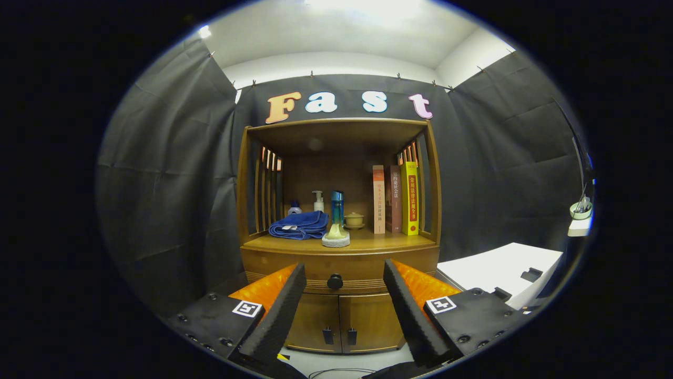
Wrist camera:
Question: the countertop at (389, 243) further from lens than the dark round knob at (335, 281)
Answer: yes

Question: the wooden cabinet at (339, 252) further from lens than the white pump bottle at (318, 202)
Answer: no

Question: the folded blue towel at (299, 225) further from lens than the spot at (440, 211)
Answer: yes

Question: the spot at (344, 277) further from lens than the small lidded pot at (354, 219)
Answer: no

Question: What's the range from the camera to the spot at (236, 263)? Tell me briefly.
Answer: The spot at (236, 263) sits 39.9 inches from the camera.

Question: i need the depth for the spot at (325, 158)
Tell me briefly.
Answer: The depth of the spot at (325, 158) is 32.2 inches.

